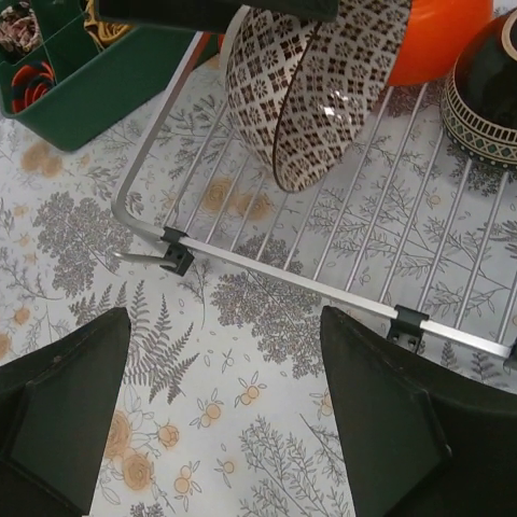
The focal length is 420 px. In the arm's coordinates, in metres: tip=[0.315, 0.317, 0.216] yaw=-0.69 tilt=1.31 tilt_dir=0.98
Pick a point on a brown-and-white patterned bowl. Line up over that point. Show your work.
Brown-and-white patterned bowl: pixel (276, 65)
Where the gripper would land: (323, 388)
Gap right in the picture ≈ 0.028 m (measured parallel to the ground, though from here the point appears left of the landing spot)
Gap up in the picture ≈ 0.095 m
Picture right, in the arm's axes = (cos(yaw), sin(yaw)) = (cos(-0.69), sin(-0.69)) = (0.771, -0.637)
Picture up, in the arm's axes = (-sin(yaw), cos(yaw)) = (0.637, 0.771)
Move = gap right × picture right + gap up × picture up = 0.028 × (0.771, -0.637) + 0.095 × (0.637, 0.771) = (0.082, 0.055) m
New position = tip + move = (0.315, 0.317) + (0.082, 0.055) = (0.397, 0.372) m
Length of the move = √(0.082² + 0.055²) = 0.099 m
Lined up before moving (within 0.02 m)? 0.099 ≥ 0.02, so no
